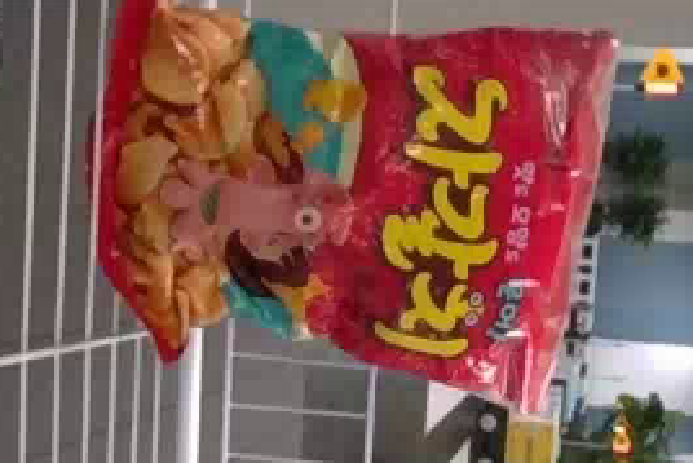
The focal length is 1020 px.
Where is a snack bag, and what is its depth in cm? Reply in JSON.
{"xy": [381, 195], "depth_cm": 40.7}
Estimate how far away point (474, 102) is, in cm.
42.4
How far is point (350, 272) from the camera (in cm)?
42.2
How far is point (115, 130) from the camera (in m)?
0.423
